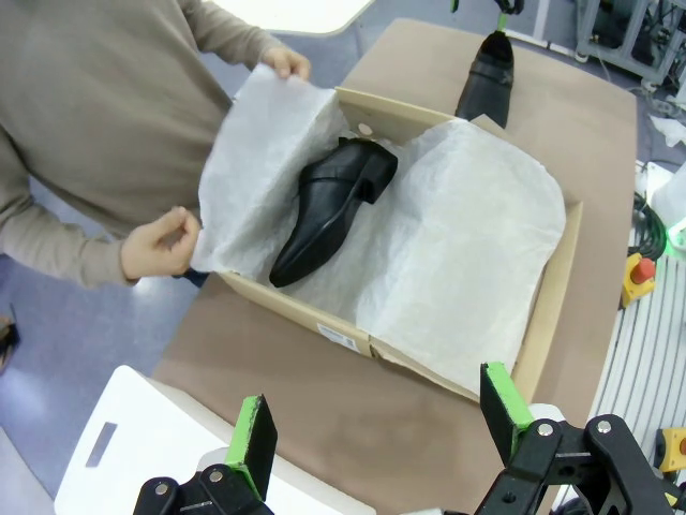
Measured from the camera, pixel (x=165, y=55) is 0.444 m away.
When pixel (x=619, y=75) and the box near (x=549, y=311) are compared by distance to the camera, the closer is the box near (x=549, y=311).
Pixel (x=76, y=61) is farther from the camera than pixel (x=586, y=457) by 0.259 m.
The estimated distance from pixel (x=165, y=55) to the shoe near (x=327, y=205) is 0.326 m.
